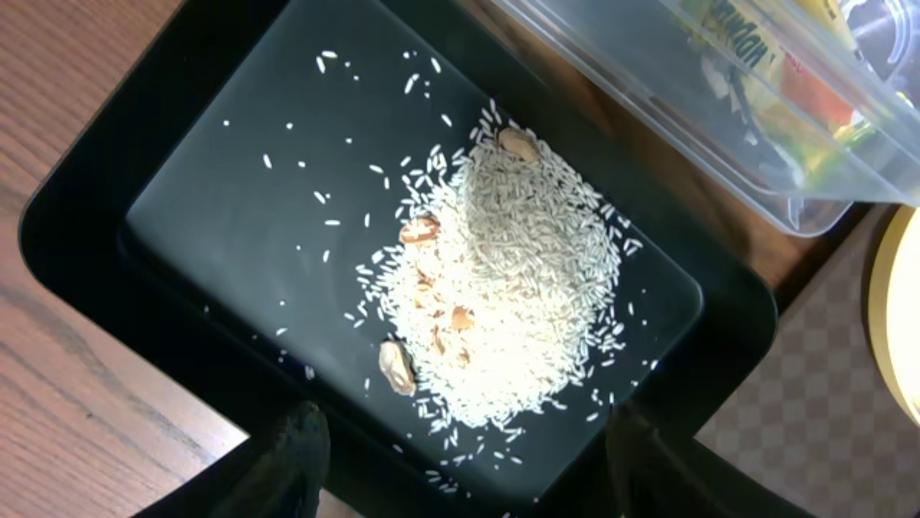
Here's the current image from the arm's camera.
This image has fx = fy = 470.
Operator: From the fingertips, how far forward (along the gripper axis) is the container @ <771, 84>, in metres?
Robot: 0.110 m.
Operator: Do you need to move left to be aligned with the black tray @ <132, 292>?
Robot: Yes.
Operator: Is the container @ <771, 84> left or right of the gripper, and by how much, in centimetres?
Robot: 11.3 cm to the right.
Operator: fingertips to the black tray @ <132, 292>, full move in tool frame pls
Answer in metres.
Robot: 0.148 m to the left, 0.033 m down and 0.109 m forward.
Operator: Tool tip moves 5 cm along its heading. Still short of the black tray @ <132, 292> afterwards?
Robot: Yes.
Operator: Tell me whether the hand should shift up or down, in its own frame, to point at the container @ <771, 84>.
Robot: Up.
